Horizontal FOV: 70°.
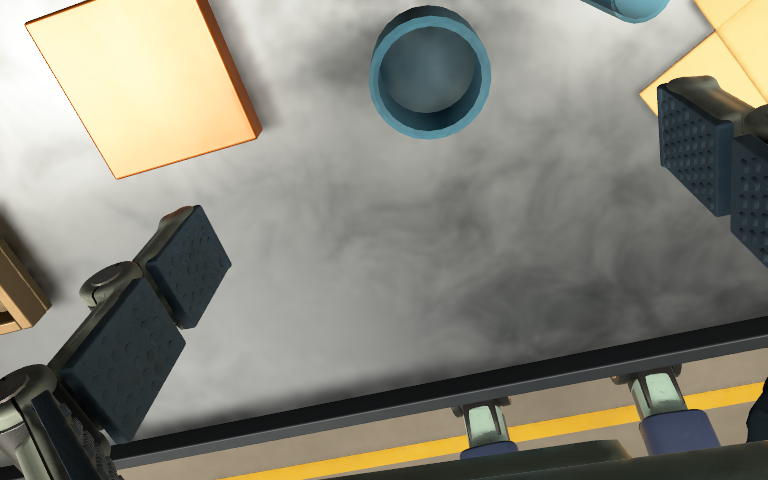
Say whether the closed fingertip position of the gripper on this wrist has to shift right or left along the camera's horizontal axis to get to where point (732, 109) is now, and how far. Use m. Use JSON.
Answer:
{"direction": "right", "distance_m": 0.067}

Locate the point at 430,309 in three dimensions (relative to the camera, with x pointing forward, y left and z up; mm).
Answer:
(422, -36, -53)

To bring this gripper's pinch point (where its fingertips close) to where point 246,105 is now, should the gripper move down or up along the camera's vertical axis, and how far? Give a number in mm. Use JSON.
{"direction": "up", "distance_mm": 64}

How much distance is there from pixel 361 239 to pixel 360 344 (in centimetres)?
9.8

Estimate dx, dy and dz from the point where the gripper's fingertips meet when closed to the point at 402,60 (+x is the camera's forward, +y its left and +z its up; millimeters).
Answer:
(154, 0, 88)

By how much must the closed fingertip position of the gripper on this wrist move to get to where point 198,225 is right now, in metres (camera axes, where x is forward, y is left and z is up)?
(0.004, 0.069, -0.012)

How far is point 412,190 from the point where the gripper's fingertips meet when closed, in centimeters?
20.3

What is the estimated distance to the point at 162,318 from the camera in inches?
5.77

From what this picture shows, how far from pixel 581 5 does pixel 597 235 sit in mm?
154

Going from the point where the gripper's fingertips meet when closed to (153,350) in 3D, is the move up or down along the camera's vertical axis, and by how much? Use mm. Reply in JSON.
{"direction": "down", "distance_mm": 45}

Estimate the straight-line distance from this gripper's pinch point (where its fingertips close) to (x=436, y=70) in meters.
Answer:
0.179

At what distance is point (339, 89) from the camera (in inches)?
13.32

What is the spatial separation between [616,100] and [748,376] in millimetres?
1505

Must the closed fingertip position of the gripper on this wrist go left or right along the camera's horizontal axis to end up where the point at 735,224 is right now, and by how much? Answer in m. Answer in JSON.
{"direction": "right", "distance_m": 0.067}

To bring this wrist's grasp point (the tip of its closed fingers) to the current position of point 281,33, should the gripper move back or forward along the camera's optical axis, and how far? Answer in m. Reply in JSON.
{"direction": "forward", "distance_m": 0.153}

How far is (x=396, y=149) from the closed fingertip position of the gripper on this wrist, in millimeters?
192

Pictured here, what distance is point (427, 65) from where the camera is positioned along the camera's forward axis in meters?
0.325

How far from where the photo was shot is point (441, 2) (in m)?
0.312

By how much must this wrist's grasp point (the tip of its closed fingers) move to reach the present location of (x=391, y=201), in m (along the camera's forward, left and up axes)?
(0.207, 0.006, 0.009)

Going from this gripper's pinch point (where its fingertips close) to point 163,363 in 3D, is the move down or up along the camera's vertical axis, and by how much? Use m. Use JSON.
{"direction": "down", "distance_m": 0.049}
